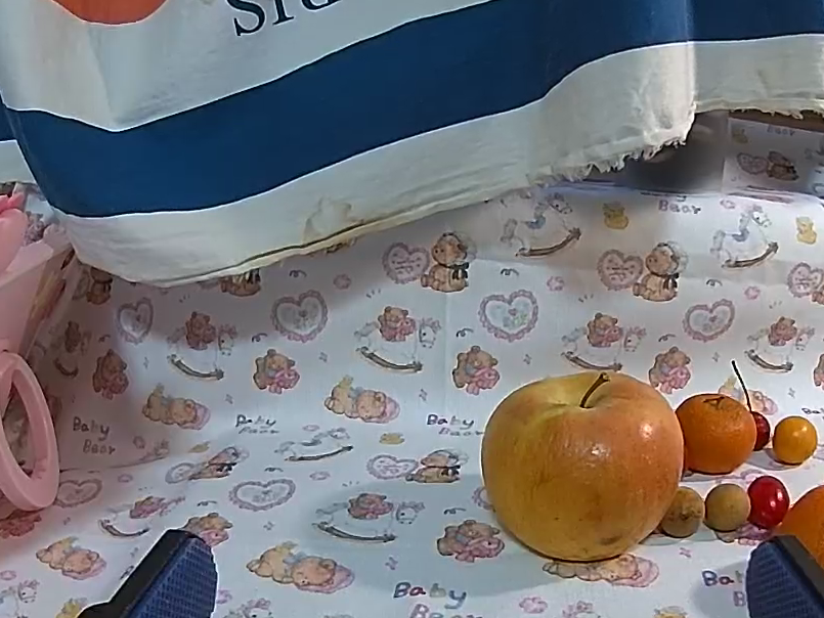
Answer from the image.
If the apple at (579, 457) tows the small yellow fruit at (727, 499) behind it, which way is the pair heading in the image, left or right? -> Left
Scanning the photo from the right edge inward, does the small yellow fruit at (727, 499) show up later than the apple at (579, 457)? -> No
